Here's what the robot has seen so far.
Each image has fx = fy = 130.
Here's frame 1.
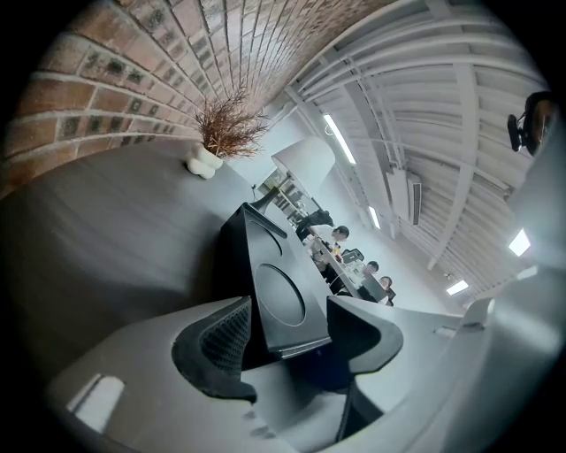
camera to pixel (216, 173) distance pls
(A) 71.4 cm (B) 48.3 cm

B

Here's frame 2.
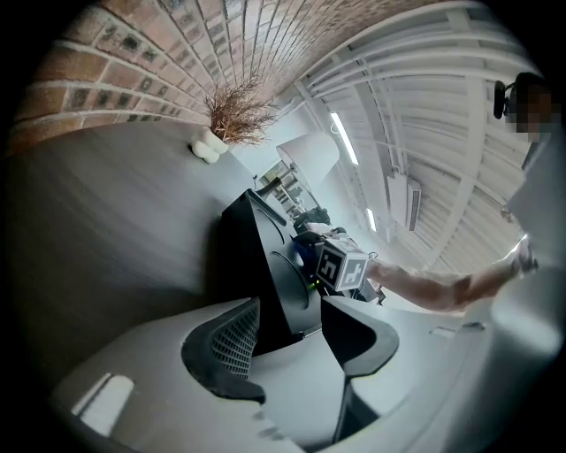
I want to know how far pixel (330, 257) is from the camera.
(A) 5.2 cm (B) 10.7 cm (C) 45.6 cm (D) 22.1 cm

D

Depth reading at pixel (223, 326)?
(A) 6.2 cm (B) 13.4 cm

A

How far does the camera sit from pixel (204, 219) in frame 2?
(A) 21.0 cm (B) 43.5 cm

A

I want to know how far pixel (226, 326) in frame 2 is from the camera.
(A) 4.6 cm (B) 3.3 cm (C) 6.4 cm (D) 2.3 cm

C

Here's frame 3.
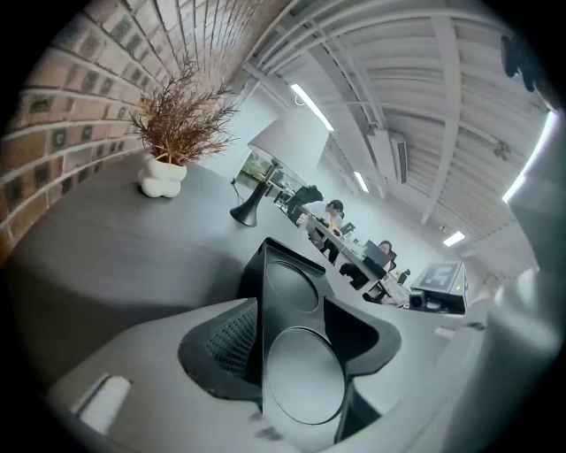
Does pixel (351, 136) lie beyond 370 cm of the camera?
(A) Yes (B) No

B

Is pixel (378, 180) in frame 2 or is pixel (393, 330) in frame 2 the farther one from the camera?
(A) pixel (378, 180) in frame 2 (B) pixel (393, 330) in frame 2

A

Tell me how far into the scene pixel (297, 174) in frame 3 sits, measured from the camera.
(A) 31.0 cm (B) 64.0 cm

A

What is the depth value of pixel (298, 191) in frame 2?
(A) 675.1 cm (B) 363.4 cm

B

